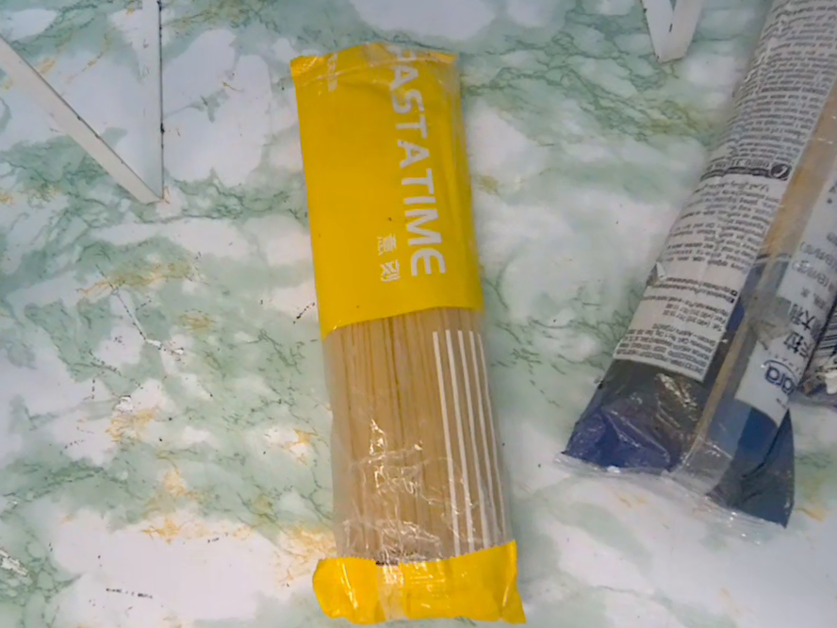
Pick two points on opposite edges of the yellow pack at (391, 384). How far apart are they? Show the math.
Real span ≈ 26.2 cm
Edge pixels: (351, 48), (420, 617)
Span in pixels = √((420 − 351)² + (617 − 48)²) = 573 px
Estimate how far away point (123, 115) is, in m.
0.401
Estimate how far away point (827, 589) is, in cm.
24.3
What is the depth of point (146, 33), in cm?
40.9
